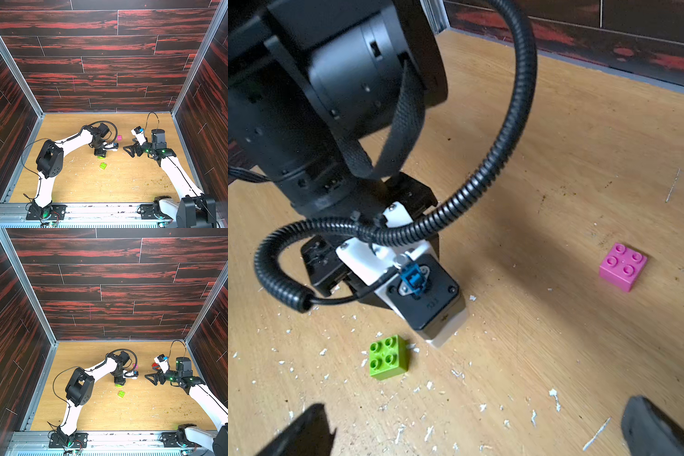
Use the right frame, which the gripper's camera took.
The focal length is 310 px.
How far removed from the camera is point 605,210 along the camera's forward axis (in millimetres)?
345

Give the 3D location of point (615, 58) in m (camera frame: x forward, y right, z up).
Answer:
(0.493, 0.256, 0.252)

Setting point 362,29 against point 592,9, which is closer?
point 362,29

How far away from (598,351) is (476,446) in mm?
130

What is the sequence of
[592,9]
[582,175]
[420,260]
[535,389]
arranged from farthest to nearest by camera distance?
[592,9], [582,175], [535,389], [420,260]

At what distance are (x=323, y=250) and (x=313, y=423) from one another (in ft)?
0.456

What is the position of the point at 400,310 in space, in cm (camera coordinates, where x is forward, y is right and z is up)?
(16.3, -2.9, -4.1)

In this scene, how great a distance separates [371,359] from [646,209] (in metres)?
0.327

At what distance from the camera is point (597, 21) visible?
1.578 feet

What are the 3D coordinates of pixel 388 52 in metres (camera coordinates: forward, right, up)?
(0.146, -0.031, 0.075)

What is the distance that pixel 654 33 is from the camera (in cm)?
42.8

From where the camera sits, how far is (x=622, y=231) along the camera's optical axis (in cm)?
32.4

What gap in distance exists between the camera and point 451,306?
169 mm

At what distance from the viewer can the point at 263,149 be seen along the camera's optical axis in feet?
0.583

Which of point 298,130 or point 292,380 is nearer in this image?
point 298,130

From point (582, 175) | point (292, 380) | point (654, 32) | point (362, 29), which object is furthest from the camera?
point (654, 32)

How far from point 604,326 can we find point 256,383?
0.380 m

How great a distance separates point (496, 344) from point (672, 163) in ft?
0.932

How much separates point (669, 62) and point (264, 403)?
65.3cm

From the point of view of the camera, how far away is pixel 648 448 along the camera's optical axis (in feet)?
0.269

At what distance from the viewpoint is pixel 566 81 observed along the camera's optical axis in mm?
502

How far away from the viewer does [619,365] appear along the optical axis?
0.254 meters

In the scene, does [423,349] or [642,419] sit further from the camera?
[423,349]
